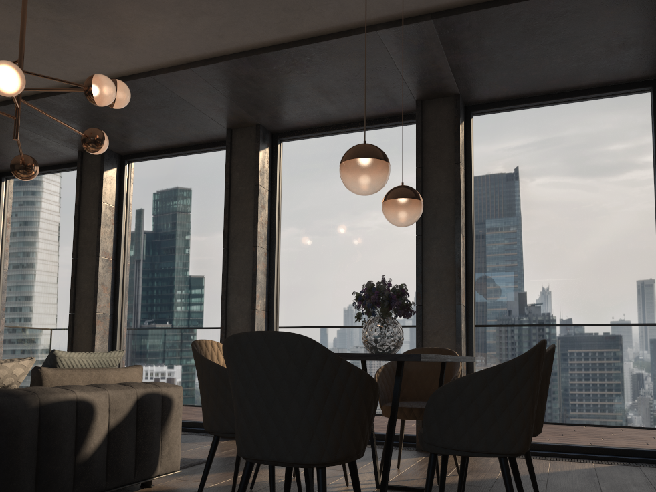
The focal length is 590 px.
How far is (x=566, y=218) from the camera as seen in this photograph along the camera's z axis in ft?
16.2

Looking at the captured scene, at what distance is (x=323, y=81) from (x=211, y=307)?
2522mm

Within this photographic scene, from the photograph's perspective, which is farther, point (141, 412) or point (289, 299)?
point (289, 299)

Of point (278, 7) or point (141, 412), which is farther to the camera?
point (278, 7)

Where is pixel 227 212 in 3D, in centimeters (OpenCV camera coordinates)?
(-99, -32, 583)

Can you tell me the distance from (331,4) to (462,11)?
0.86 meters

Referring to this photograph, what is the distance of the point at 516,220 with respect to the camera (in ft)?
16.7

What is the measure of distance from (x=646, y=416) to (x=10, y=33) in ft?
18.1

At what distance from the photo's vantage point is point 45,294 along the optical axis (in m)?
6.93

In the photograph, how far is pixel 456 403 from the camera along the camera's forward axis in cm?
218

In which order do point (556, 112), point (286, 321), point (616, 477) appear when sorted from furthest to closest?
point (286, 321), point (556, 112), point (616, 477)

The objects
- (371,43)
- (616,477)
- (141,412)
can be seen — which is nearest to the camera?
(141,412)

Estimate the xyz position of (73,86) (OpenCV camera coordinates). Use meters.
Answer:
(-2.19, -1.36, 5.25)

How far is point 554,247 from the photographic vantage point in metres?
4.92

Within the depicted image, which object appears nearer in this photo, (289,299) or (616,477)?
(616,477)

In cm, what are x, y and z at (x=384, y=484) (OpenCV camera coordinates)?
(24, 98, 236)

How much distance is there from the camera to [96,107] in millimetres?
5545

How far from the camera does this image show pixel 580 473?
384cm

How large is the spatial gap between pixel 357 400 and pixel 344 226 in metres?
3.73

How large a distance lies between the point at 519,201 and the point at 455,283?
3.02 feet

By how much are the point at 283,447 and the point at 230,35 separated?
337 centimetres

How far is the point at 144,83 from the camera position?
506 centimetres

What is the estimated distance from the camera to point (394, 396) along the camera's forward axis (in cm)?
242
